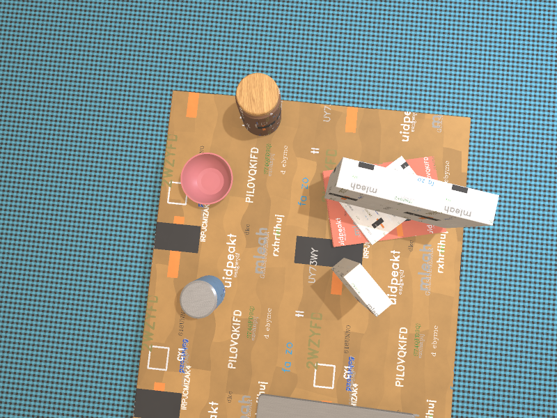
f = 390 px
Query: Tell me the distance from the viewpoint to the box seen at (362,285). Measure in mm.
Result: 676mm.
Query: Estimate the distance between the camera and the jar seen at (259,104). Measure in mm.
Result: 739mm.
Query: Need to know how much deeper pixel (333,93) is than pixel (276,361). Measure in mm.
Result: 818mm.
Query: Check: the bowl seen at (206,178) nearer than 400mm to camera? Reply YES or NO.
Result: NO.
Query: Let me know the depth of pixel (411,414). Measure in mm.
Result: 832mm.
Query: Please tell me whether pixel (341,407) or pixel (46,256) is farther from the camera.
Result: Pixel (46,256).
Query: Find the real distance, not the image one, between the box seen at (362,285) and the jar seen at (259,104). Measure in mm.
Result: 387mm.
